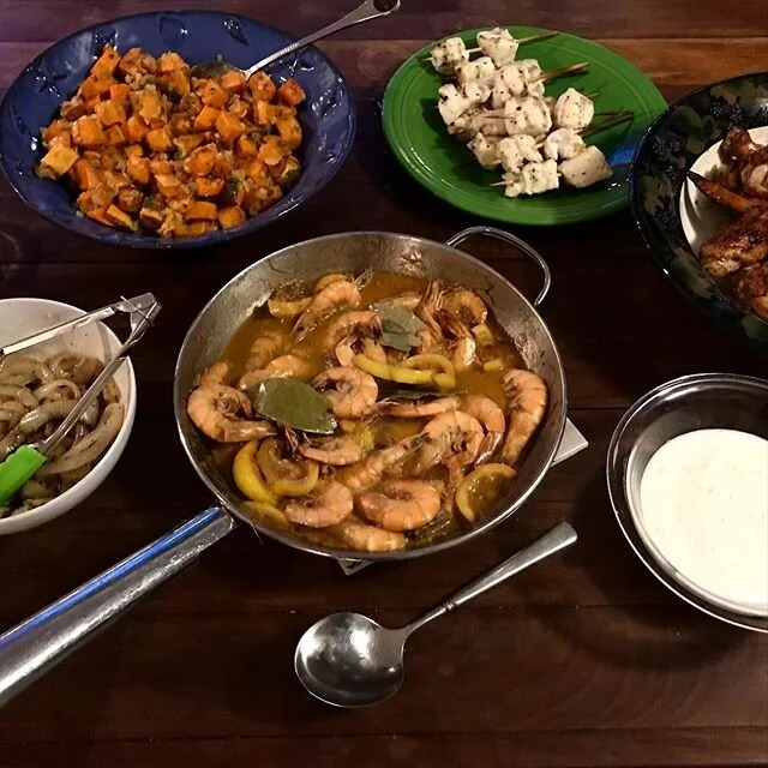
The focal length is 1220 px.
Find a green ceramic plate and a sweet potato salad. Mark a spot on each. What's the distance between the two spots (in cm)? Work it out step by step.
Green ceramic plate: at (460, 163), depth ≈ 111.5 cm
Sweet potato salad: at (174, 144), depth ≈ 103.5 cm
Gap across the image ≈ 24.8 cm
Depth gap = 111.5 − 103.5 = 8.0 cm
Distance = √(gap across the image² + depth gap²) = √(24.8² + 8.0²) = 26.1 cm
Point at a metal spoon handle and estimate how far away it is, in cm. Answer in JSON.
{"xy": [502, 573], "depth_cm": 86.8}
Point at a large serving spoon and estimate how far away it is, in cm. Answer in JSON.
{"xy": [378, 648], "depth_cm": 84.7}
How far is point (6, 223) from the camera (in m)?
1.073
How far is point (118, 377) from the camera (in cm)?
90.8
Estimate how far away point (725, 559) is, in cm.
87.4
